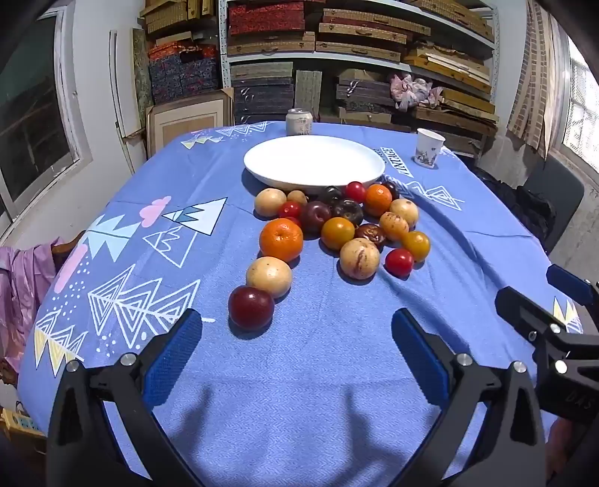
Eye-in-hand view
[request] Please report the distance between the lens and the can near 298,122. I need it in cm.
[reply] Looks like 47.9 centimetres.
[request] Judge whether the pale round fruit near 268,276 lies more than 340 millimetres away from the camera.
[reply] Nope
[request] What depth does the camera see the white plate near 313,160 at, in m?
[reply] 0.443 metres or so.
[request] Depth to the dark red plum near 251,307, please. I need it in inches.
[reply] The camera is 7.0 inches from the dark red plum near 251,307.
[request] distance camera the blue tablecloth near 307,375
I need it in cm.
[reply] It's 16.6 centimetres away.
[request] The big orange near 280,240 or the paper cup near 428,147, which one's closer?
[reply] Pretty sure it's the big orange.
